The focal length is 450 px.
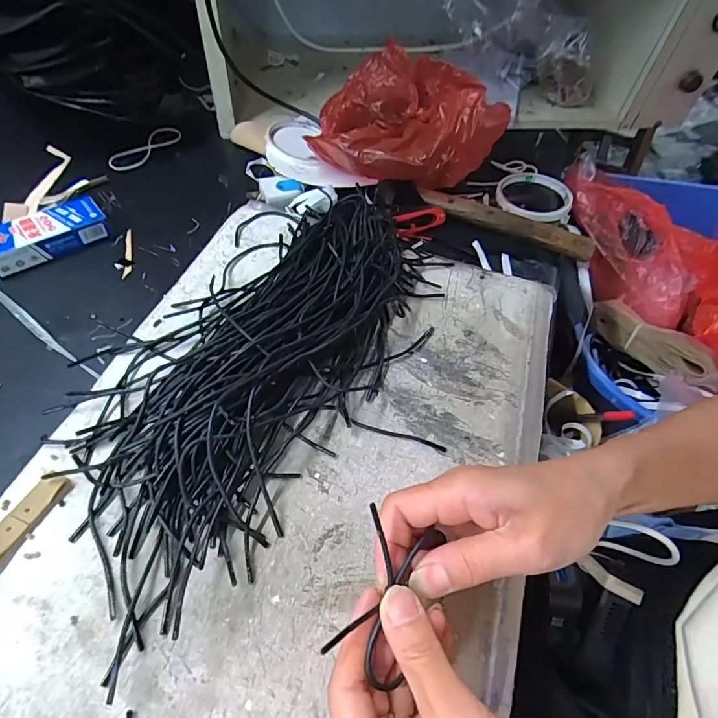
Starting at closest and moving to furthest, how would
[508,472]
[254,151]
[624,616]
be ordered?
1. [508,472]
2. [624,616]
3. [254,151]

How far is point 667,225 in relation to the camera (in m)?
0.64

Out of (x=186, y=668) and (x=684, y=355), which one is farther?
(x=684, y=355)

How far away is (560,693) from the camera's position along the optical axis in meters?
0.28

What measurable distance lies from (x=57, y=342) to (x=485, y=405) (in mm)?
345

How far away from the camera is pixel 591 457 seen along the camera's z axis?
0.24 m

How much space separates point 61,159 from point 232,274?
28.2 centimetres

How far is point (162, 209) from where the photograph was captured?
0.48m

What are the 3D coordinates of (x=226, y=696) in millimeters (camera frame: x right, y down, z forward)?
(-65, 166, 220)

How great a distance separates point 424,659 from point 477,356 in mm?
223

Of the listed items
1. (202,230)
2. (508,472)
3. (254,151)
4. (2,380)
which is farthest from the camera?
(254,151)

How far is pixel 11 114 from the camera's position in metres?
0.47

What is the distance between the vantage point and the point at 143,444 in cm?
27.3

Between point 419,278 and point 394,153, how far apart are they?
13.9 centimetres

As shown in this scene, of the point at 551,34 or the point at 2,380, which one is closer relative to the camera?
the point at 2,380

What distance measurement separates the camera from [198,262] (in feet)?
1.30

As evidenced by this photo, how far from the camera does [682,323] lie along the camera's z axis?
617 mm

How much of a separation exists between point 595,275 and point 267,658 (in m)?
0.65

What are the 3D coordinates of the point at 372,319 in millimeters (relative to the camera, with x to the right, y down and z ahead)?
(11, -30, 338)

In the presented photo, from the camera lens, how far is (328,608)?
0.25 m

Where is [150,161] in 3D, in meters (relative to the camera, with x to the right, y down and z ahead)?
(-0.249, -0.235, 0.532)

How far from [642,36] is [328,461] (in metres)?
0.69

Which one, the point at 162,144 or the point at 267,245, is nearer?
the point at 267,245
